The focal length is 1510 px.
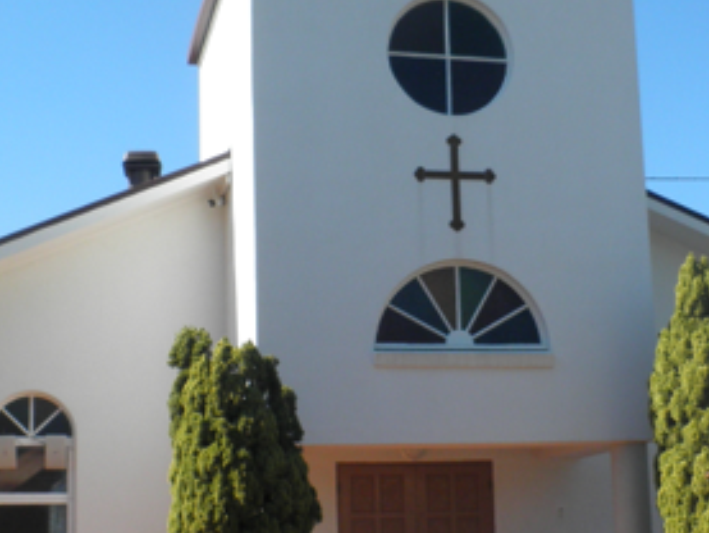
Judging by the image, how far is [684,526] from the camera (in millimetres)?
14434

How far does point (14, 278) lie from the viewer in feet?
53.5

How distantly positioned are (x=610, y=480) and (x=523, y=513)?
1081 mm

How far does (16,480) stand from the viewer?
16021 millimetres

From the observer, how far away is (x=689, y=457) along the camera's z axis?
47.4ft

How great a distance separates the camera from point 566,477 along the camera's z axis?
57.0 ft

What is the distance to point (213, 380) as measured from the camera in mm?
13459

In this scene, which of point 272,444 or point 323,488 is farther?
point 323,488

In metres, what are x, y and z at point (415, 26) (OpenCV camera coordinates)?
(0.66, -2.56, 15.99)

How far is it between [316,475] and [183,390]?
325 cm

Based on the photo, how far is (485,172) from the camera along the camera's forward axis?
15.6 meters

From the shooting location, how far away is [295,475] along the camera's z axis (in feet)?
43.9

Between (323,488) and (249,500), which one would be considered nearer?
(249,500)

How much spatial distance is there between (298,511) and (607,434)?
12.3 ft

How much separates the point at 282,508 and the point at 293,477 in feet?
0.97

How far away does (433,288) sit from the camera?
15519 millimetres

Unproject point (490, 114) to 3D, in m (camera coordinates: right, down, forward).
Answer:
(1.44, -1.61, 15.84)

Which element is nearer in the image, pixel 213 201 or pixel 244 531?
pixel 244 531

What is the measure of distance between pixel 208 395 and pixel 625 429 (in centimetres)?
461

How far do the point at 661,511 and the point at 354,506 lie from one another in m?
3.59

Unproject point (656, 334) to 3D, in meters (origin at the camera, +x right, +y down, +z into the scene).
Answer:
(3.23, 0.72, 16.02)
